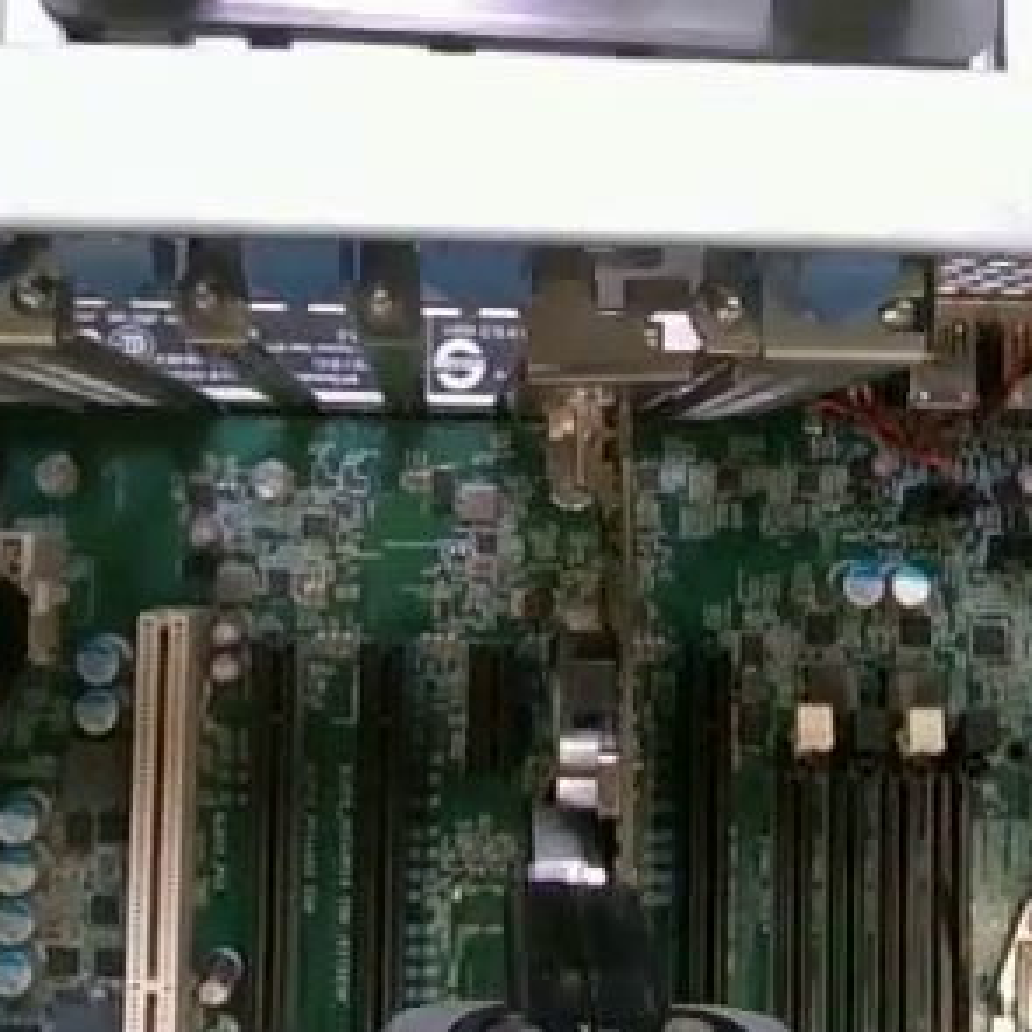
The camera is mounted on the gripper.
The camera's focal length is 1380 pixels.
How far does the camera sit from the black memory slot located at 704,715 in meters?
0.264 m.
